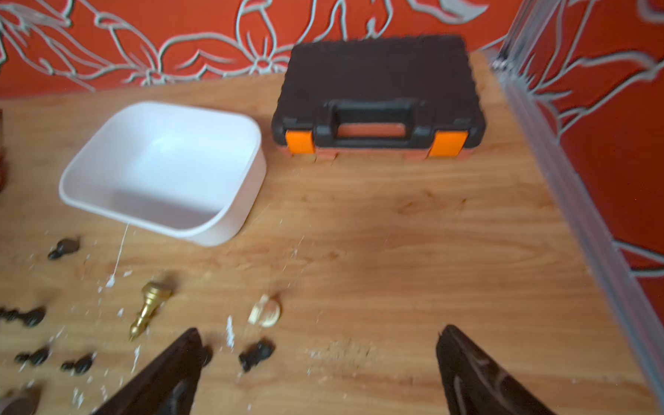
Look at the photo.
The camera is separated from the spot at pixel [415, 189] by 332 millimetres.
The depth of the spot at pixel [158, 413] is 77 millimetres.
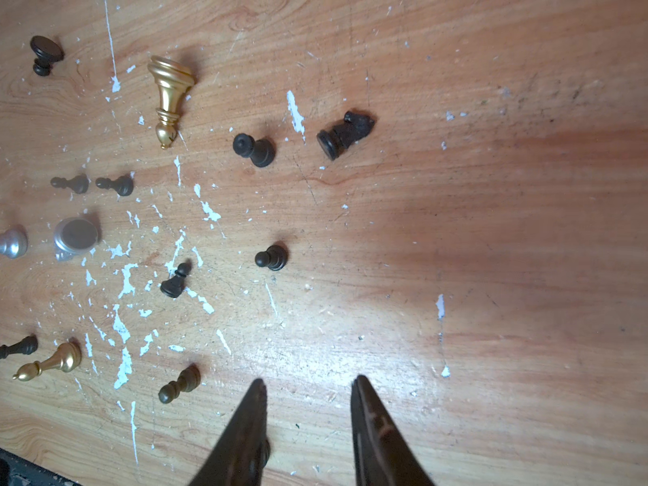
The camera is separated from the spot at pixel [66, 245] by 214 millimetres.
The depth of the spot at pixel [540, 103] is 138 millimetres.
